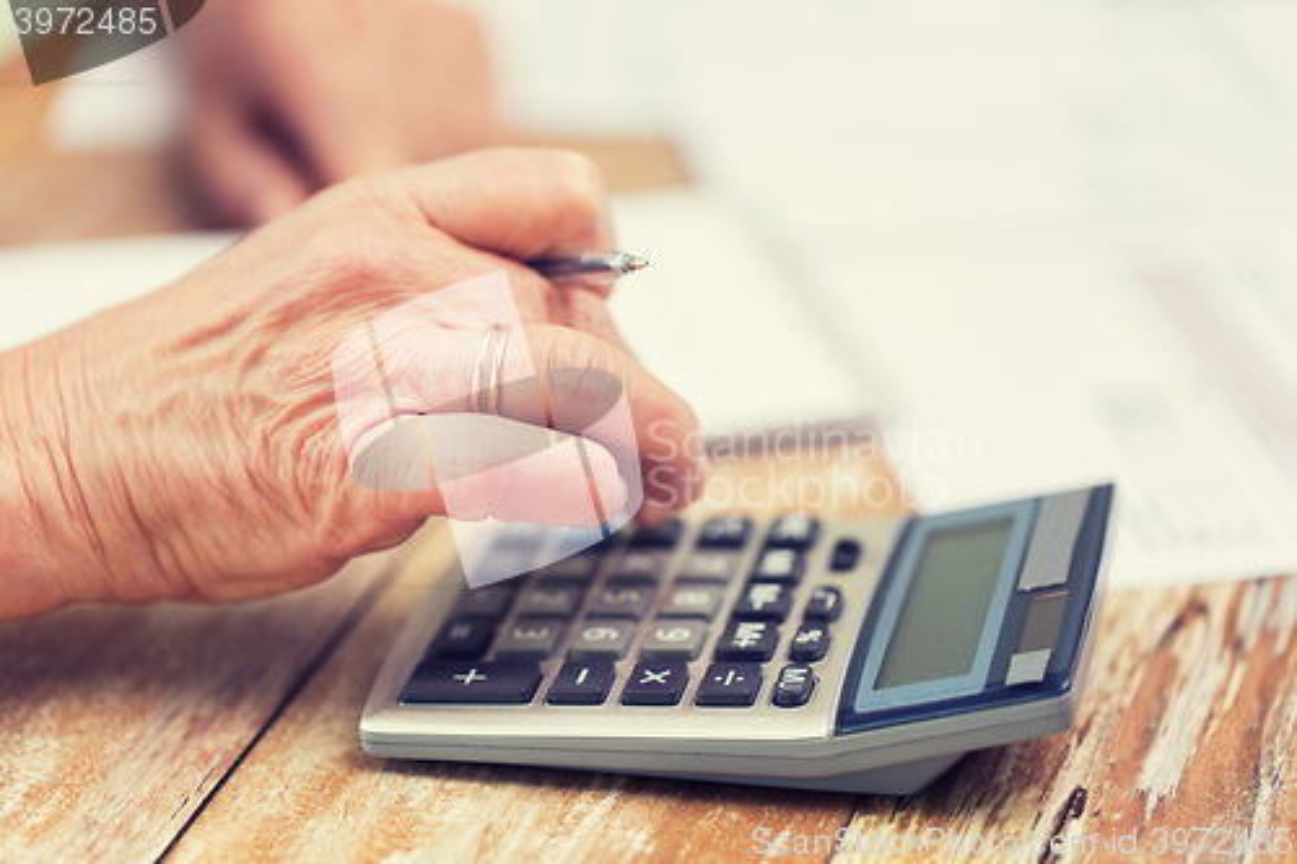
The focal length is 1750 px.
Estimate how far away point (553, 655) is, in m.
0.34
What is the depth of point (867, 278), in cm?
51.1
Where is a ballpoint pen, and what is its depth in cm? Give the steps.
Location: (587, 265)
Edge pixels: (527, 265), (647, 263)
Size in the image = √((647 − 527)² + (265 − 263)²) = 120 px
Real size ≈ 2.5 cm
Depth = focal length × real size / size in the image = 1750 × 2.5 / 120 = 36.5 cm
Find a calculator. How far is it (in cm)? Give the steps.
Location: (761, 647)
Edge pixels: (372, 694), (1098, 605)
Size in the image = √((1098 − 372)² + (694 − 605)²) = 731 px
Real size ≈ 13.6 cm
Depth = focal length × real size / size in the image = 1750 × 13.6 / 731 = 32.6 cm
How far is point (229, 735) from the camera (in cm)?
33.7
